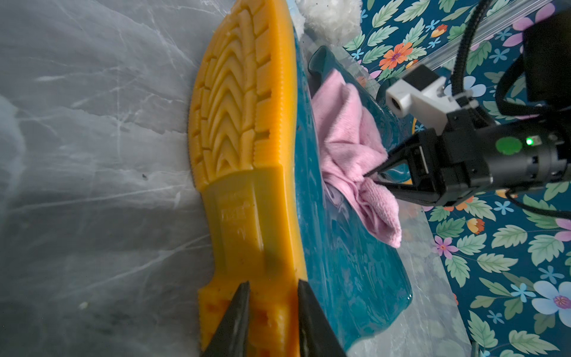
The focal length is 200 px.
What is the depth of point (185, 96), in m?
0.131
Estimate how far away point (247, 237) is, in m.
0.093
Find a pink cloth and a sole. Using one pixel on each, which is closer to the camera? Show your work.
Pink cloth: at (351, 150), depth: about 20.1 cm
Sole: at (244, 94), depth: about 9.9 cm
Compare the depths: 9.9 < 20.1
Closer: sole
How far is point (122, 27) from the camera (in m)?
0.116
